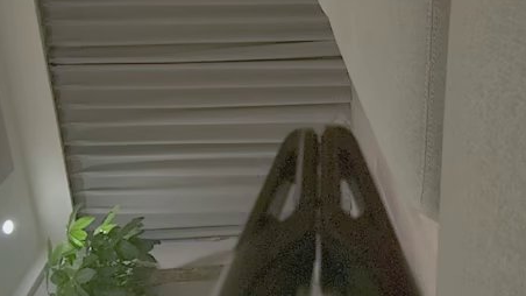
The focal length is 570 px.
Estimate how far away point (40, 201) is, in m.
4.104
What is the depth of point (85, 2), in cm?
377.1
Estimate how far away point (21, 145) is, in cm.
395.7
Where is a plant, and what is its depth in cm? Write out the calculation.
Location: (104, 261)
Edges: (50, 286), (150, 280)
Size in pixels = sqrt((150 - 50)^2 + (286 - 280)^2) = 100 px
True size: about 59.7 cm
Distance = focal length * true size / size in pixels = 570 * 59.7 / 100 = 340.3 cm
